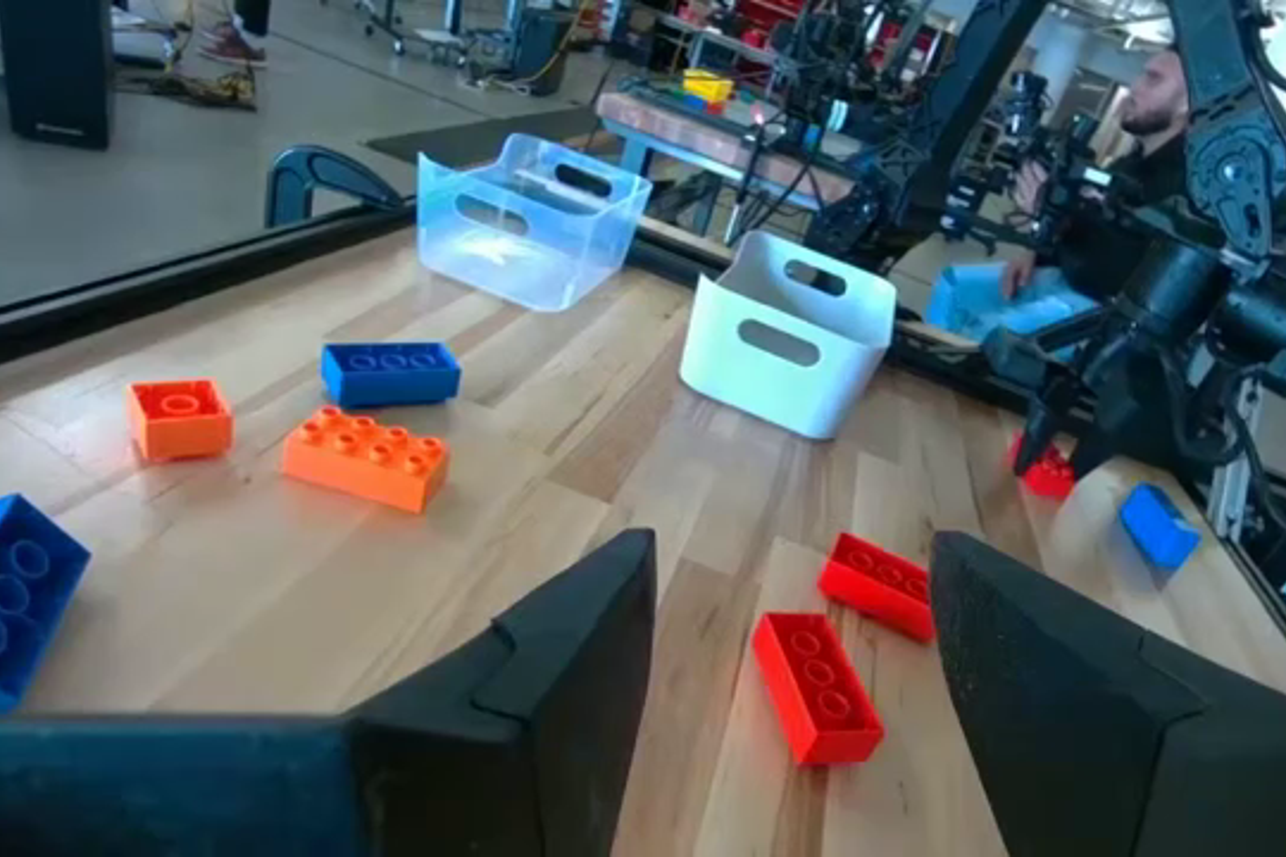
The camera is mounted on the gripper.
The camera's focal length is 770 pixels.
**If the robot clears objects from right to left in the image, which does it pick first, the blue block at (x=29, y=560) or the red block at (x=834, y=729)?**
the red block

**Wiping the photo from its right edge toward its left edge, which gets reached sooner, the red block at (x=834, y=729) or the orange block at (x=358, y=455)?**
the red block

**The orange block at (x=358, y=455) would fall on which page of a book spread, right or left, if the image is printed as-is?**
left

**If the photo is revealed on screen with a downward wipe, which of the red block at (x=834, y=729) or the orange block at (x=358, y=455) shows up first?**
the orange block

